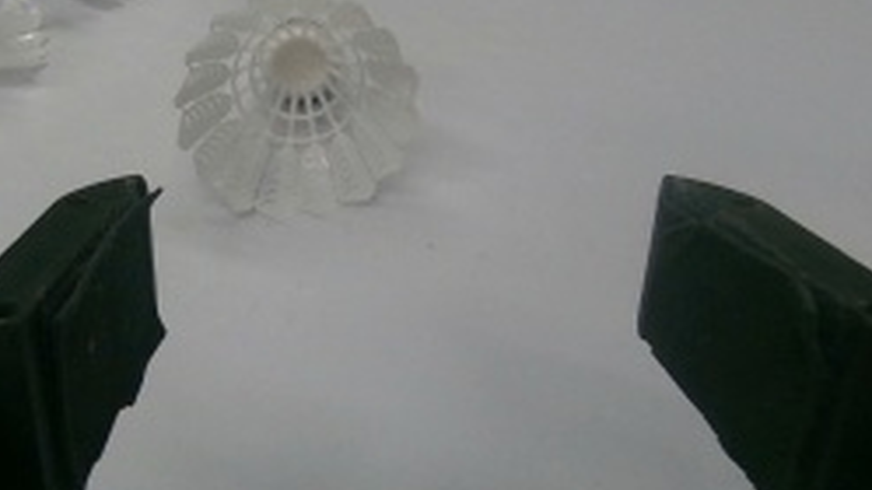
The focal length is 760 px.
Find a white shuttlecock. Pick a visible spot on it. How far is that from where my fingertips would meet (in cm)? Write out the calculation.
Where the fingertips would meet: at (398, 264), depth ≈ 11.2 cm
White shuttlecock: at (295, 99), depth ≈ 21.1 cm
Forward = object depth − fingertip depth = 21.1 − 11.2 = 9.9 cm
Right of the fingertips ≈ -2.0 cm
Down from the fingertips ≈ -3.8 cm
Distance = √(forward² + right² + down²) = √(9.9² + (-2.0)² + (-3.8)²) = 10.8 cm
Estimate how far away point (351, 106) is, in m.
0.210
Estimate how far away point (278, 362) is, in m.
0.174
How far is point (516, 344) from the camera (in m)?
0.172
